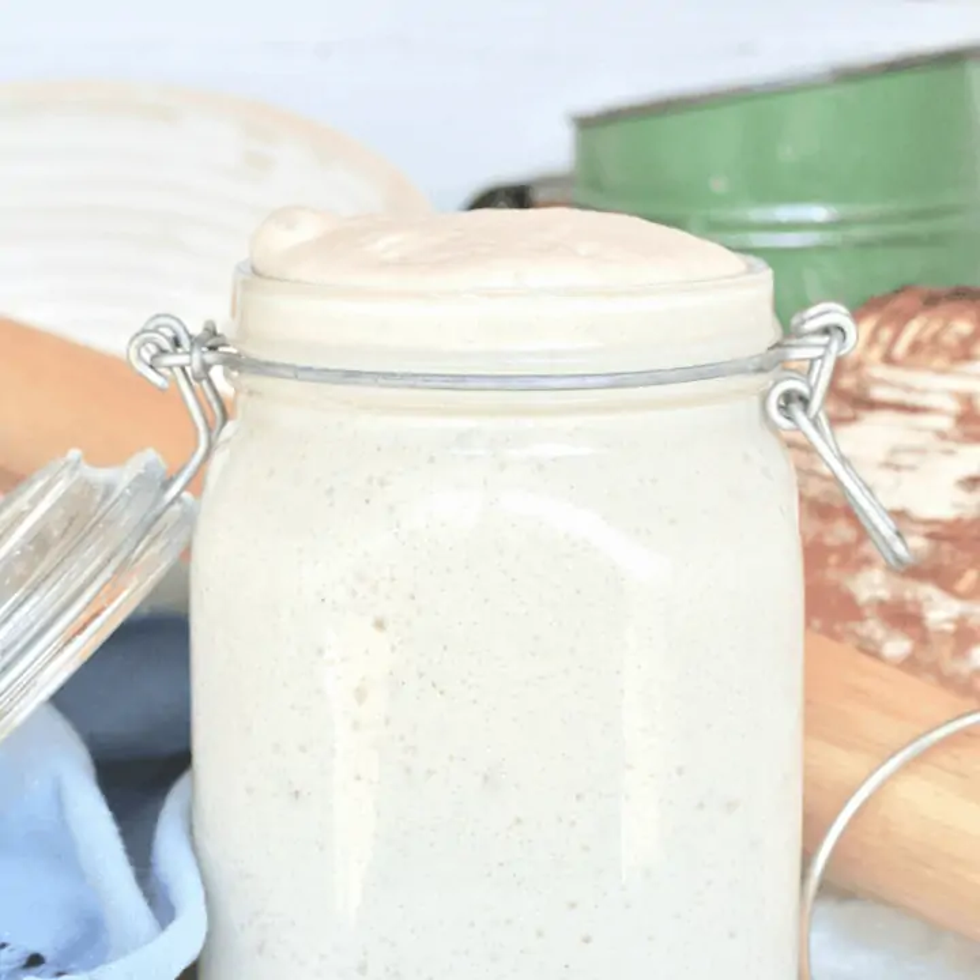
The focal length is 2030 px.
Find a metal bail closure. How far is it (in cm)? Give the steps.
Location: (814, 423)
Endpoints: (795, 317), (893, 568)
Apparent span = sqrt((893 - 795)^2 + (568 - 317)^2) = 269 px
True span ≈ 4.8 cm
Depth = focal length * true span / apparent span = 2030 * 4.8 / 269 = 36.2 cm
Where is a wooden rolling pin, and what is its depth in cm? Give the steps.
Location: (911, 805)
Endpoints: (832, 641), (952, 930)
Apparent span = sqrt((952 - 832)^2 + (930 - 641)^2) = 313 px
True span ≈ 6.2 cm
Depth = focal length * true span / apparent span = 2030 * 6.2 / 313 = 40.2 cm
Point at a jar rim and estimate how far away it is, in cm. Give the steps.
Location: (505, 325)
Endpoints: (223, 325), (775, 325)
Apparent span = 775 - 223 = 552 px
True span ≈ 9.1 cm
Depth = focal length * true span / apparent span = 2030 * 9.1 / 552 = 33.5 cm
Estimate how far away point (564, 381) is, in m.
0.335
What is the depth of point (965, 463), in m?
0.414
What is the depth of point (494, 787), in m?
0.342
